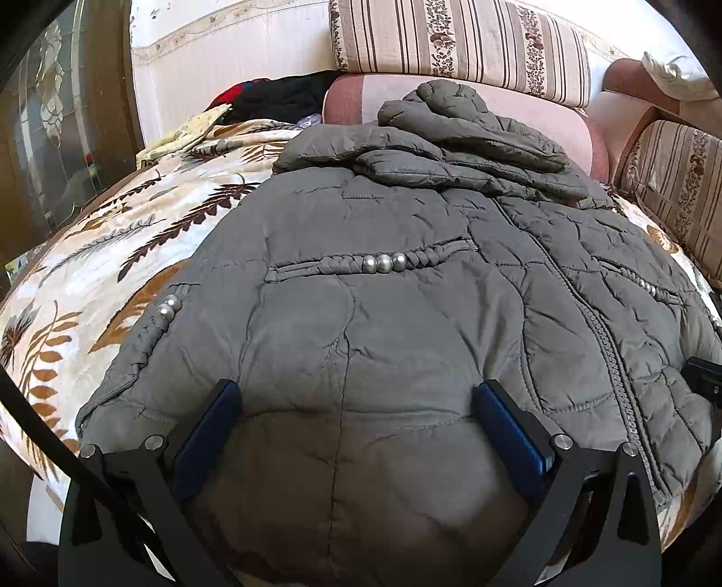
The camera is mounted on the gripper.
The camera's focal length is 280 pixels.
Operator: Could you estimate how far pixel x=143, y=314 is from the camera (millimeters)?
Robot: Roughly 124 mm.
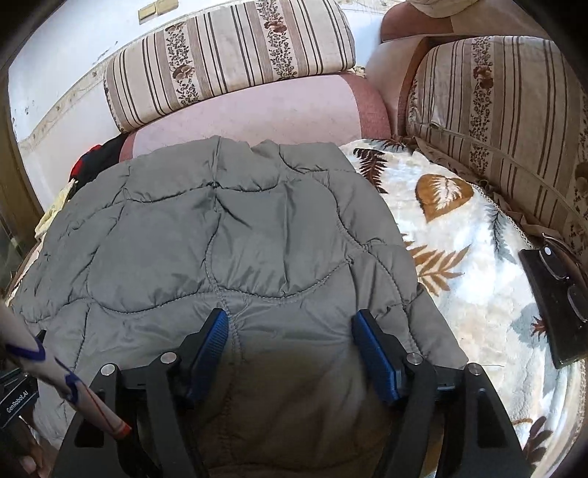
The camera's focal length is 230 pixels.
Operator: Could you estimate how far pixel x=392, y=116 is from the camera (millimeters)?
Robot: Roughly 493 mm.
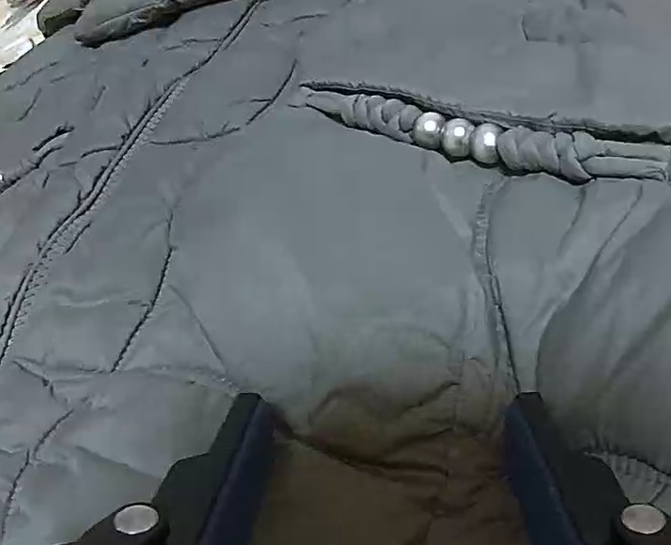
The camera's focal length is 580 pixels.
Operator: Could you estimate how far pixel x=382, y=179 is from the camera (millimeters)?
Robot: Roughly 162 mm.
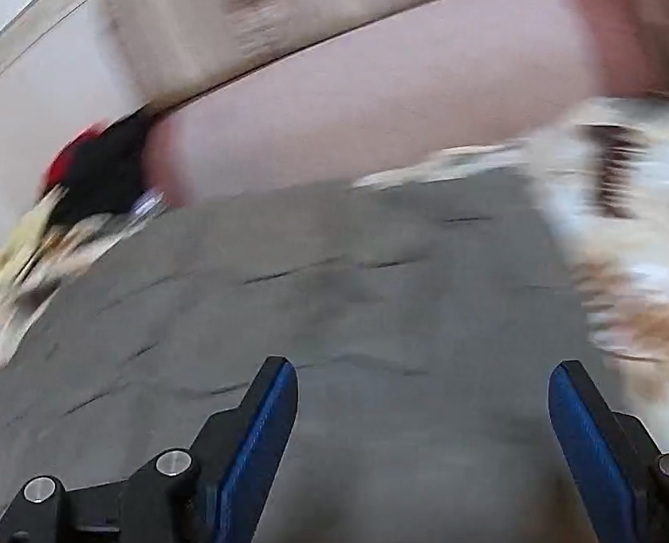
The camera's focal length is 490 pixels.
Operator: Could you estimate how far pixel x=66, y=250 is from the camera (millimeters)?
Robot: Roughly 860 mm.
